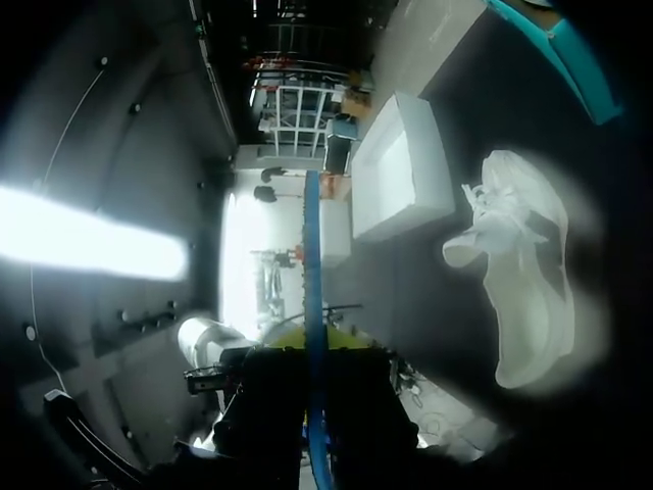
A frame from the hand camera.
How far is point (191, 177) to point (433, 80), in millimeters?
4360 millimeters.
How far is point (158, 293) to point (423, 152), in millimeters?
3812 millimeters.
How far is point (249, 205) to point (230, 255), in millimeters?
1173 millimeters.
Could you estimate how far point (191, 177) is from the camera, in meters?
3.546 meters.
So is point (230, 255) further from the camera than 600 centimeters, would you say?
No.
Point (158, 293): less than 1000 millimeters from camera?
No.
